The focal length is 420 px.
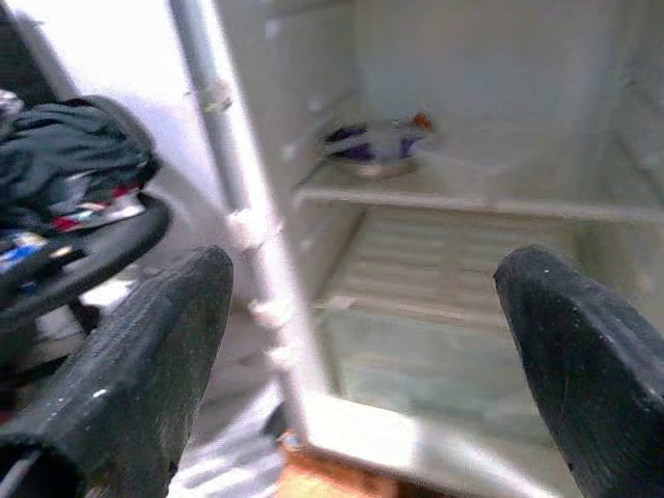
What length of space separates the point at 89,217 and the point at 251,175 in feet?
2.02

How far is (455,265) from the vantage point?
0.59 meters

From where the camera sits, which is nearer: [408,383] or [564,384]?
[564,384]

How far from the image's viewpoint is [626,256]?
1.567 feet

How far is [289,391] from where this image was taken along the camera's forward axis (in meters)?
0.60

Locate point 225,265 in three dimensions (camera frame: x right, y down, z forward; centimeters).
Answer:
(-2.5, 0.5, 9.8)

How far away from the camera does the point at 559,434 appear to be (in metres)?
0.08

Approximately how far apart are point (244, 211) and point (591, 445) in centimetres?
39.7

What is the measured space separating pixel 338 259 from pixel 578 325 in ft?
1.85

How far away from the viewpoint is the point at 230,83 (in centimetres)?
37.6

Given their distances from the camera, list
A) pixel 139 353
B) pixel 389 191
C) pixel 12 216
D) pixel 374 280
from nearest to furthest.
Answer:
pixel 139 353
pixel 389 191
pixel 374 280
pixel 12 216

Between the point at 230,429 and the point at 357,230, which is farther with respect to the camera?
the point at 230,429

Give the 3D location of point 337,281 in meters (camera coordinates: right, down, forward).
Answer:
(0.008, 0.054, 0.602)

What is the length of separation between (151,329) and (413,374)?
2.013 feet

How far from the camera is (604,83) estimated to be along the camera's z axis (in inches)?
21.63

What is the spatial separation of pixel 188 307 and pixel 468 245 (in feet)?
1.94

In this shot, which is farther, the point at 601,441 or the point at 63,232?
the point at 63,232

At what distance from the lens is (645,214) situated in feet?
1.27

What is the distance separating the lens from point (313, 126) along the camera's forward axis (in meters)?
0.53

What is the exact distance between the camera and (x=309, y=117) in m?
0.52

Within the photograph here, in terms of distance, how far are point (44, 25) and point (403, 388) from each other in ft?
3.80

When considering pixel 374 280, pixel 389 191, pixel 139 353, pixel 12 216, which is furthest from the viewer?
pixel 12 216

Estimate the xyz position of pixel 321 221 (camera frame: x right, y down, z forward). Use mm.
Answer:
(-15, -31, 578)
